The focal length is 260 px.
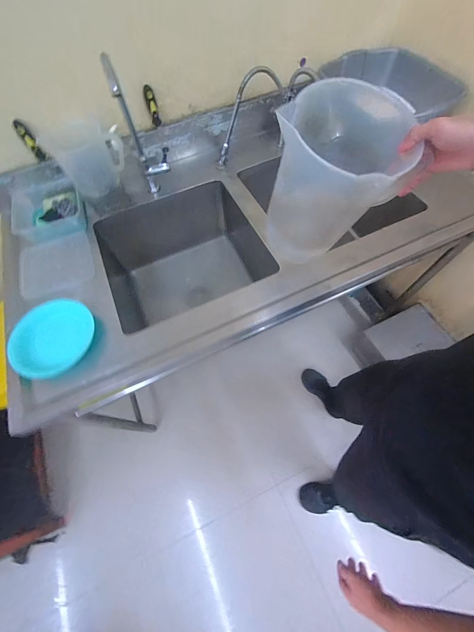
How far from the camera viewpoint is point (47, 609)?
3.679ft

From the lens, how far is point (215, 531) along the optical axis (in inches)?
47.34

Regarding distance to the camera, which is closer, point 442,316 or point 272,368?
point 442,316

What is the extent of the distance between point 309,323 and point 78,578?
66.92 inches

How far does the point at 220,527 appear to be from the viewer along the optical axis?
1208 millimetres

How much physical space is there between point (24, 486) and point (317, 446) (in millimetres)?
1461

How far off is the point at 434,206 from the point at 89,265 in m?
1.035

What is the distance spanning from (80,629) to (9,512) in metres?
0.575

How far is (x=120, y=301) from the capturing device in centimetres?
101.1

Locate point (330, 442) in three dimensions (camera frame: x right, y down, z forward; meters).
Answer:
(0.474, 0.643, 1.300)

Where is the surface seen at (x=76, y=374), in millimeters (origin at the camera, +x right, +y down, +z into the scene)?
(-371, 135, 592)

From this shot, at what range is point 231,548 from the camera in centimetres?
115.8

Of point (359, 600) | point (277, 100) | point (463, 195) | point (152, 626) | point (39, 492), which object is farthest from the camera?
point (39, 492)

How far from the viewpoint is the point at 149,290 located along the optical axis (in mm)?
1072

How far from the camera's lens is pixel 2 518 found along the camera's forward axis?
1.124 metres

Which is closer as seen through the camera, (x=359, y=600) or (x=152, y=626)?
(x=359, y=600)

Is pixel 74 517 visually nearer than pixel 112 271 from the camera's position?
No

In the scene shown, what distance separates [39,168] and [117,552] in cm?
173.4

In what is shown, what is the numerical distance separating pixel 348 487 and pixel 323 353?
0.904m

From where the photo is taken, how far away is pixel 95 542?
4.339ft

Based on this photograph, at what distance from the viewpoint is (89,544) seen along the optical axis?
4.284 feet

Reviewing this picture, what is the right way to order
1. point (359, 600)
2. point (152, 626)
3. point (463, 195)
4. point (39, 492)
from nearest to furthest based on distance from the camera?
point (359, 600), point (463, 195), point (152, 626), point (39, 492)

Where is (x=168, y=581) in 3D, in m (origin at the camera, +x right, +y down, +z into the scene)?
(-0.331, 1.281, 1.238)
